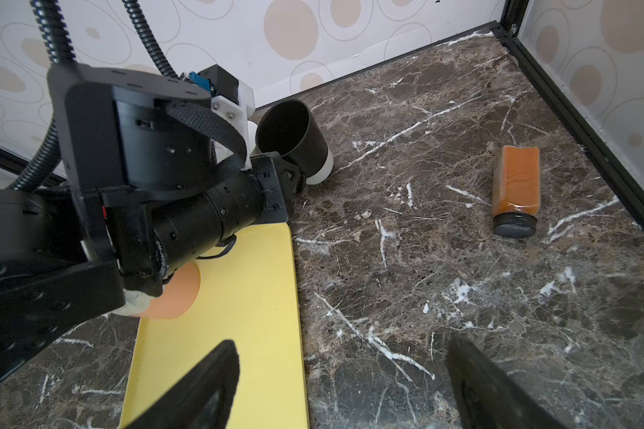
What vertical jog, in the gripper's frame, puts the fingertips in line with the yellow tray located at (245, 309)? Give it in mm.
192 millimeters down
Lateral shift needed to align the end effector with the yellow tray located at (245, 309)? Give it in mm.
143 millimeters left
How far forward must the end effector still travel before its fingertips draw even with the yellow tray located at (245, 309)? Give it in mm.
roughly 199 millimeters
